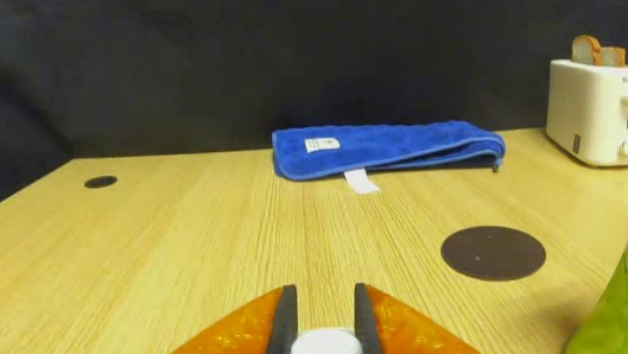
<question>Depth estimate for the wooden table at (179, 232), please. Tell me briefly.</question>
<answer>The z-distance from the camera to the wooden table at (179, 232) is 405 mm.</answer>
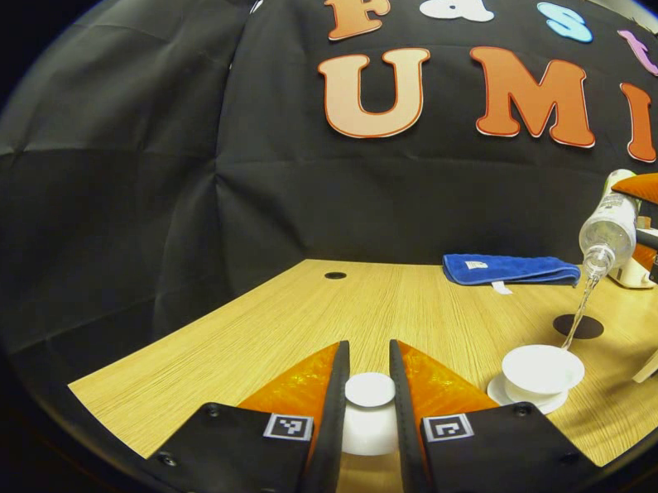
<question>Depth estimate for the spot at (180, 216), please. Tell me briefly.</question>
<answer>The z-distance from the camera to the spot at (180, 216) is 584 mm.</answer>
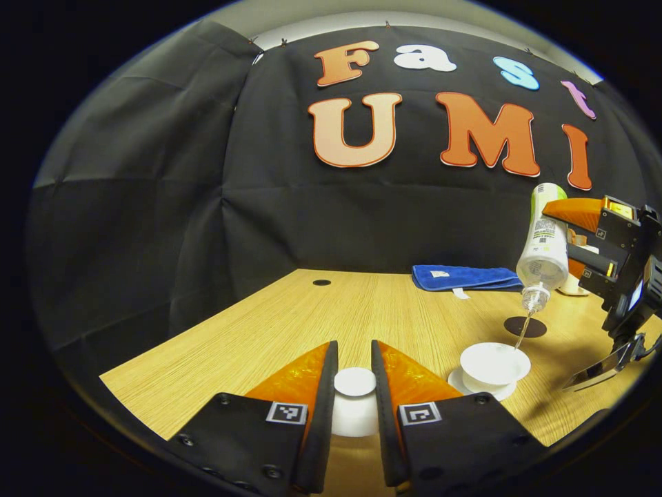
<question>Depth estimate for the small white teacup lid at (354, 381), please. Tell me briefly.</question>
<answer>The z-distance from the camera to the small white teacup lid at (354, 381) is 94 mm.</answer>
